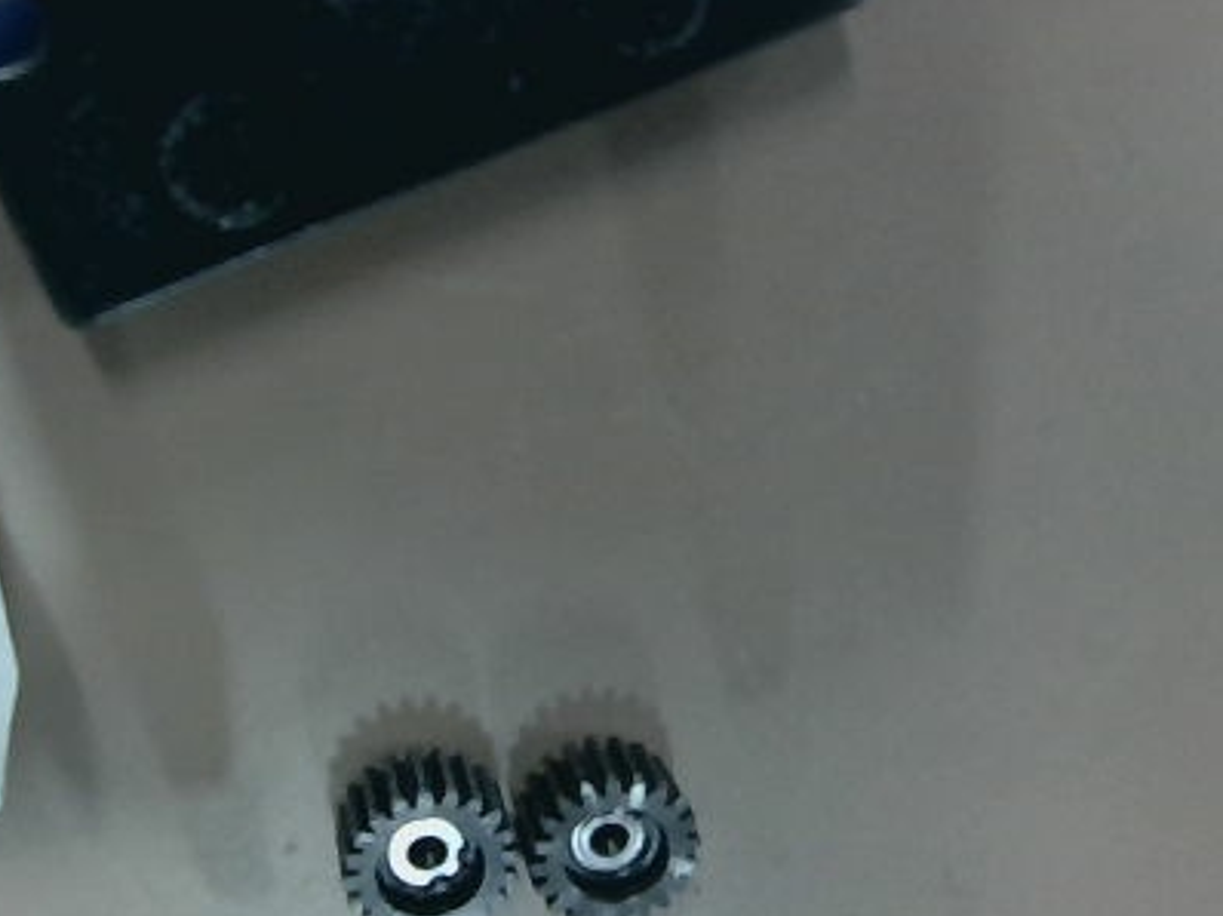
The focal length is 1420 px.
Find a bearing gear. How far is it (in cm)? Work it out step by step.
Position in the image: (606, 816)
Edge pixels: (559, 755), (650, 911)
Apparent span = √((650 - 559)² + (911 - 755)²) = 181 px
Actual span ≈ 2.3 cm
Depth = focal length × actual span / apparent span = 1420 × 2.3 / 181 = 18.0 cm
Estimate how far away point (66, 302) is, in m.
0.144
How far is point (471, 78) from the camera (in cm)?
14.3
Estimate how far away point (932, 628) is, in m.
0.181
